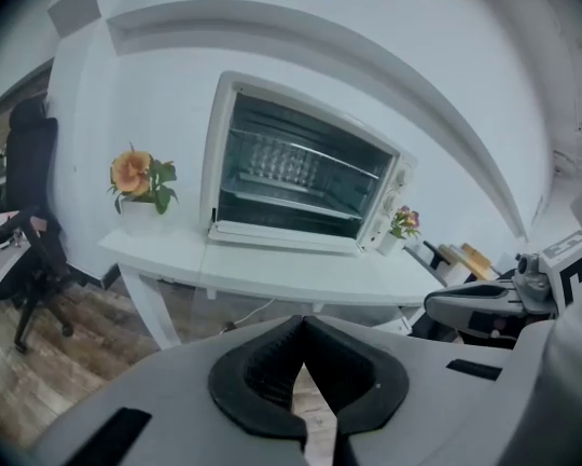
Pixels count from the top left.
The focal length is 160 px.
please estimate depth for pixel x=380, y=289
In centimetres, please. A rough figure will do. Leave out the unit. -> 28
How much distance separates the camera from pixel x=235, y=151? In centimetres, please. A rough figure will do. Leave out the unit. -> 42
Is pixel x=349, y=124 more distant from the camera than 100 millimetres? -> yes
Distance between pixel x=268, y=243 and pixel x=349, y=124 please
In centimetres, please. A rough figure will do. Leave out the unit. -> 25
